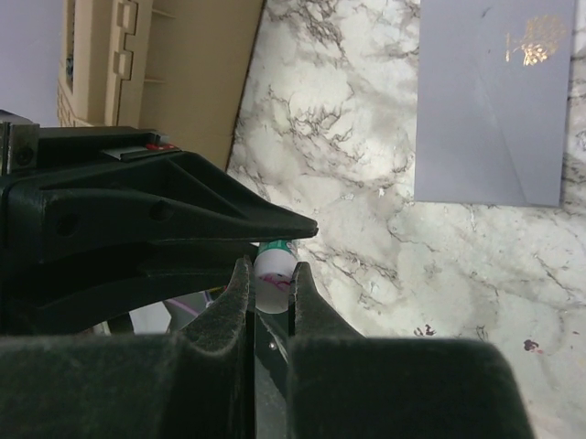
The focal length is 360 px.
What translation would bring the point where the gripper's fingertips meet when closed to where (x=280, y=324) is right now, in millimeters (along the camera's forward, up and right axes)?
(335, -118, -15)

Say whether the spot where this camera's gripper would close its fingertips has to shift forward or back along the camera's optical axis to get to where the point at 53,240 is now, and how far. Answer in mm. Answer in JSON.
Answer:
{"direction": "back", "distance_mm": 44}

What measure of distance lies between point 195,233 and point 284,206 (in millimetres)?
327

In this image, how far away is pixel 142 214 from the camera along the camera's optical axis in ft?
0.42

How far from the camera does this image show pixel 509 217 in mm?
258

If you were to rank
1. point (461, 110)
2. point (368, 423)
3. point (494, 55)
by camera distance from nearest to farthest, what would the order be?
point (368, 423), point (494, 55), point (461, 110)

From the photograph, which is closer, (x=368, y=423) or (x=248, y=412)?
(x=368, y=423)

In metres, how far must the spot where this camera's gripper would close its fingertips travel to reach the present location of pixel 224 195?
0.06

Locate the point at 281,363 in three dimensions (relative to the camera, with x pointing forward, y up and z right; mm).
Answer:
(484, -191, -19)

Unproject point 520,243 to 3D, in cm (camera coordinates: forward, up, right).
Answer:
(25.3, -1.5, 16.0)

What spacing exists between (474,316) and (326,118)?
9.88 inches

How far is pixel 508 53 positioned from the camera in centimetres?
25.2

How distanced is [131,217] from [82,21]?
380 millimetres

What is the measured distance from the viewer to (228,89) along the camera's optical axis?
0.51m

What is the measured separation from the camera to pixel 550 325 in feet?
0.79

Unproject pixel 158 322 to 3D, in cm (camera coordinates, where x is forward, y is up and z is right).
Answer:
(83.0, -23.3, -31.8)

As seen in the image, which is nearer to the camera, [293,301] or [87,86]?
[293,301]

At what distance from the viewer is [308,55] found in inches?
16.65

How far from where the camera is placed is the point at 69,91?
0.47 m

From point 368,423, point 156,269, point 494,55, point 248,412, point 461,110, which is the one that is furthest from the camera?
point 461,110

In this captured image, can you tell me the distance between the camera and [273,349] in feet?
1.63

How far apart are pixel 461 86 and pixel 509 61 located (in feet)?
0.12

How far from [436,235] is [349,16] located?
0.24 meters

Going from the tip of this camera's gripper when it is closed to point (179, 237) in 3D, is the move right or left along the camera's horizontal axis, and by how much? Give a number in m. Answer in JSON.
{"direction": "left", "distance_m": 0.040}

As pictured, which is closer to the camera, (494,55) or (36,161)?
(36,161)

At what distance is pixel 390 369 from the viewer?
1.21 inches

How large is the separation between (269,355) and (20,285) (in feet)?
1.40
